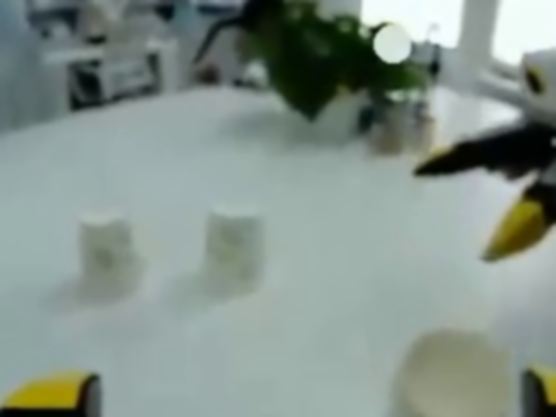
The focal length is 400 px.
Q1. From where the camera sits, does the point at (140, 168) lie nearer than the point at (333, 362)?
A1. No

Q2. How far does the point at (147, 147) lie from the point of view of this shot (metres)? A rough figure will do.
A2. 0.76 metres

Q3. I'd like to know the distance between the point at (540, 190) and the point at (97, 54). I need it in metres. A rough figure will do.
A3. 2.85 metres

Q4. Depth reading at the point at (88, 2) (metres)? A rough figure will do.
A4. 4.09 metres

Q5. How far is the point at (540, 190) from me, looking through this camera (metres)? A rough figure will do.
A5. 0.22 metres

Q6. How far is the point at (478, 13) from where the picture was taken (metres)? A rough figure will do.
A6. 4.40 metres

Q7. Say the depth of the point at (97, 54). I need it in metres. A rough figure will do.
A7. 2.44 metres

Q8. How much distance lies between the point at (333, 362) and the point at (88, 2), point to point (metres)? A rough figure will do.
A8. 5.26 metres

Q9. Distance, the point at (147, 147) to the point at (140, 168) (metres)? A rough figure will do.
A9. 0.11 metres

